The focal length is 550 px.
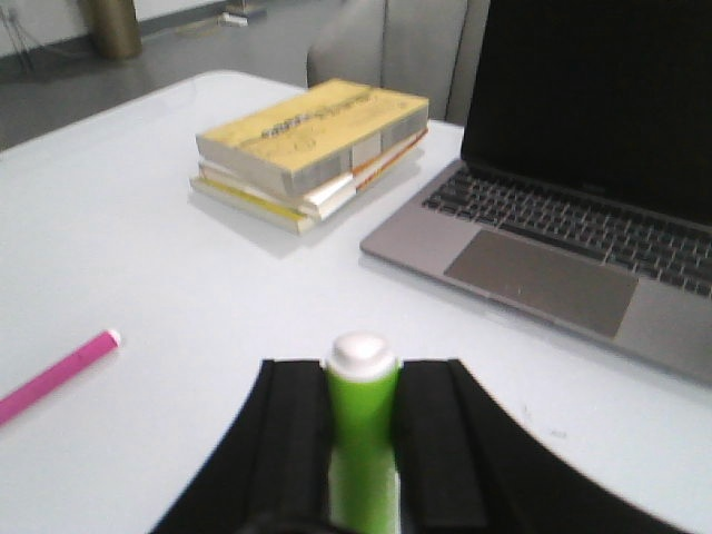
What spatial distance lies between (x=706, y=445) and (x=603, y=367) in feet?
0.246

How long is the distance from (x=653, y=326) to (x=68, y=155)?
25.17 inches

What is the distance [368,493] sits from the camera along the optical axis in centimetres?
12.0

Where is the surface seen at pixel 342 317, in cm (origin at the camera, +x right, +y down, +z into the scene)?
(-0.8, 5.0, 43.2)

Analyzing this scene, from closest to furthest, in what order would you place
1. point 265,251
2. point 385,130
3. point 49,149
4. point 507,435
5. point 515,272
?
point 507,435 < point 515,272 < point 265,251 < point 385,130 < point 49,149

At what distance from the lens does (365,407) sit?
0.109 meters

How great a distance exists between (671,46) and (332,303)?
0.367 meters

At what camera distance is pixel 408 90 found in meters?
1.023

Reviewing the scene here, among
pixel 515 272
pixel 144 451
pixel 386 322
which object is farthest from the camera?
pixel 515 272

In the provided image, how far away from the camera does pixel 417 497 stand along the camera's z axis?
82 millimetres

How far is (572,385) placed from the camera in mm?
379

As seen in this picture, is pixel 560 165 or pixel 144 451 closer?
pixel 144 451

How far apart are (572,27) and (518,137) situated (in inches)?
4.48

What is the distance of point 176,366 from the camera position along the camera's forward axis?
15.54 inches

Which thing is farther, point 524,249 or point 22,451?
point 524,249

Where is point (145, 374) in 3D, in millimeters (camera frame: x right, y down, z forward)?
(-146, 85, 389)

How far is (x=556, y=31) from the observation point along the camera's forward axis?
52.2 centimetres

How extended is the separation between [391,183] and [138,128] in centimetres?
35.3

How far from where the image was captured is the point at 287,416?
0.314 feet

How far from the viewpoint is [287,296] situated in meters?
0.454

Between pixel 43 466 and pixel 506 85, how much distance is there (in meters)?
0.514

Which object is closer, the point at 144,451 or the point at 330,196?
the point at 144,451

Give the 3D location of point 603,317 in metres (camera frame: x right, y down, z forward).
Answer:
(0.190, 0.048, 0.418)
